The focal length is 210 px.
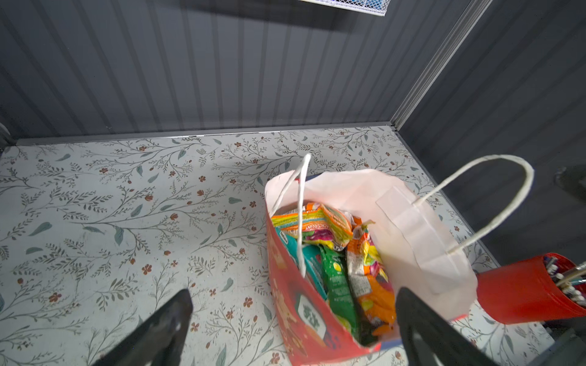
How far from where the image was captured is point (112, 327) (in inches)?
12.98

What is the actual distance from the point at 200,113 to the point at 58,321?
488mm

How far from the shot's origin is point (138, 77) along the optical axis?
18.74 inches

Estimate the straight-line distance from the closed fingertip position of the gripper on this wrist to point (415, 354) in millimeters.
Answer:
52

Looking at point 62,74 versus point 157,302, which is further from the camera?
point 62,74

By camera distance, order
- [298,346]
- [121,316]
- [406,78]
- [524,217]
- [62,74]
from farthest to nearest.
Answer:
[406,78]
[524,217]
[62,74]
[121,316]
[298,346]

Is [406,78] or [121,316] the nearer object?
[121,316]

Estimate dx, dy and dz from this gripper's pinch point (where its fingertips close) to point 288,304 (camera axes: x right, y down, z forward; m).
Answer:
(-0.005, 0.079, 0.140)

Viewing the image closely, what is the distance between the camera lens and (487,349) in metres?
0.431

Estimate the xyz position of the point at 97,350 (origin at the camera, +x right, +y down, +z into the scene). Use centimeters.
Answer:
(-29.9, 23.8, 31.2)

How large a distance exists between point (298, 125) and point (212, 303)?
572 millimetres

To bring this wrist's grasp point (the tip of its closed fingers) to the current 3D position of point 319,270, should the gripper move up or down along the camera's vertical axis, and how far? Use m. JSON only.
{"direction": "down", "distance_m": 0.060}

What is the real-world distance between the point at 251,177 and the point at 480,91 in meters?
0.710

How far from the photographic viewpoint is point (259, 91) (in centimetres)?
59.8

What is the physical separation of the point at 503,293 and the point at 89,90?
1.011 metres

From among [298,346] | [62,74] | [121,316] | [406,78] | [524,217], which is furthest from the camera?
[406,78]

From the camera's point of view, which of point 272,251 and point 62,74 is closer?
point 272,251

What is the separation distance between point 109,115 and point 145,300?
1.455 feet

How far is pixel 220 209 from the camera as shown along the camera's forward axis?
0.480 meters

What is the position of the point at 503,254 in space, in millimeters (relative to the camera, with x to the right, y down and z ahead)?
(621, 196, 606)

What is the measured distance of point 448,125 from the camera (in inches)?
27.73

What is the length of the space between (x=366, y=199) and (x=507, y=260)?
0.626 meters

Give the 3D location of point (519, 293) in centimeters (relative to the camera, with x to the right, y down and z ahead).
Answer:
(46.2, 20.9, 41.7)

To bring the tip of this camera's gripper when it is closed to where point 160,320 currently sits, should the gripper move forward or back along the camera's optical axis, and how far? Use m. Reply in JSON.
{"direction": "back", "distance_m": 0.021}

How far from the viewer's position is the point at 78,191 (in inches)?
17.15

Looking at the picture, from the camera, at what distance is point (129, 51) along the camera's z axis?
0.435 m

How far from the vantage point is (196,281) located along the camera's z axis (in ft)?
1.278
